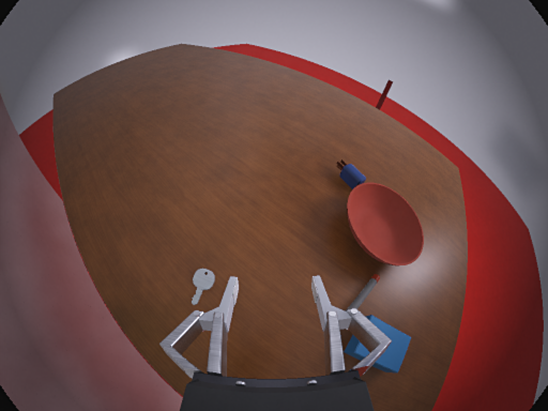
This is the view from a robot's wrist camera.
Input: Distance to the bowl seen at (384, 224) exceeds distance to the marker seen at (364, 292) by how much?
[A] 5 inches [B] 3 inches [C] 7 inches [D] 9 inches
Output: B
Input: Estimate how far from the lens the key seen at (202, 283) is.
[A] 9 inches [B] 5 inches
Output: A
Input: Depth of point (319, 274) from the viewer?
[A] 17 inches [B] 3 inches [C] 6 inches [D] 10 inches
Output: D
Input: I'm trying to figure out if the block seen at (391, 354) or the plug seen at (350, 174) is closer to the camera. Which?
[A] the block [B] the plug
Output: A
